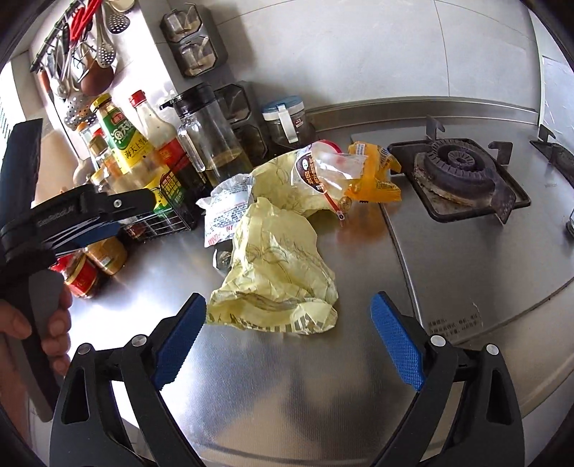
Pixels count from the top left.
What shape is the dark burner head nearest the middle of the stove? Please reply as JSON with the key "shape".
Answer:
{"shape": "round"}
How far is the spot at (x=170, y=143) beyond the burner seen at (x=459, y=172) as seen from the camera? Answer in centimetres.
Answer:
about 11.3 centimeters
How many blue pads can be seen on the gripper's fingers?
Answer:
There are two blue pads.
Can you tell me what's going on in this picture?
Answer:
A gripper with two blue-padded fingers is poised over a metal kitchen counter holding crumpled wrappers, with bottles and jars on the left and a stove burner on the right.
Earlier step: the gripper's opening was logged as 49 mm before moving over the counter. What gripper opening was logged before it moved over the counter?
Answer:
49 mm
